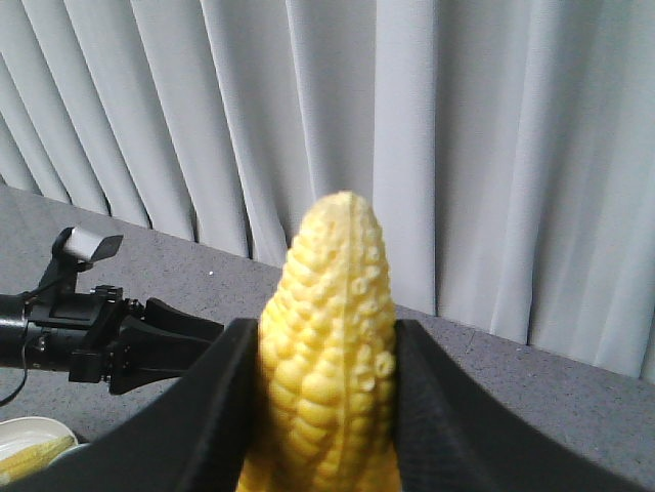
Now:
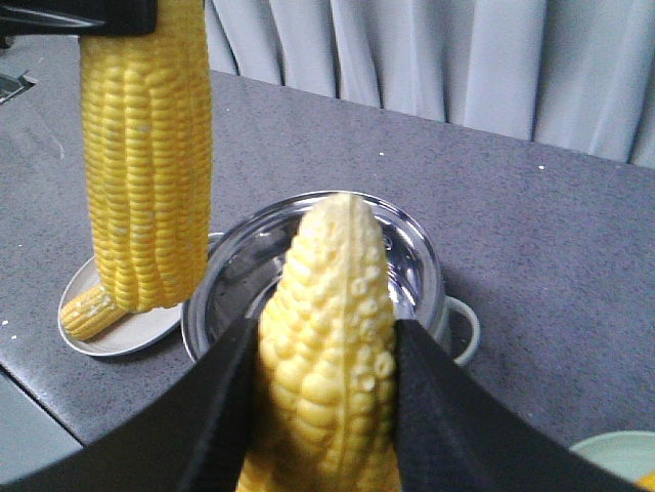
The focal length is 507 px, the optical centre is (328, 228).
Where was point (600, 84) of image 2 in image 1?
[494, 267]
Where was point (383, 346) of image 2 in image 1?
moved
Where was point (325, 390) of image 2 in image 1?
moved
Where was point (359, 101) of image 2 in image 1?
[270, 262]
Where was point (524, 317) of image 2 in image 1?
out of view
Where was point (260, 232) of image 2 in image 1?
hidden
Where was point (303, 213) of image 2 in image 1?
hidden
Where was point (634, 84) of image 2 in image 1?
[524, 271]
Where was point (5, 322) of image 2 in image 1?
out of view
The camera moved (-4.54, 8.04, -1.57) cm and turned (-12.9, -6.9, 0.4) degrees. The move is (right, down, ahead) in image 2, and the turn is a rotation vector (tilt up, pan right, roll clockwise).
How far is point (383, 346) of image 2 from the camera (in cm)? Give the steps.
Same point in image 1: it moved, so can't triangulate
Estimated depth: about 11.1 cm
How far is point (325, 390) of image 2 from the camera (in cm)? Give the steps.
Same point in image 1: it moved, so can't triangulate
Estimated depth: about 10.5 cm
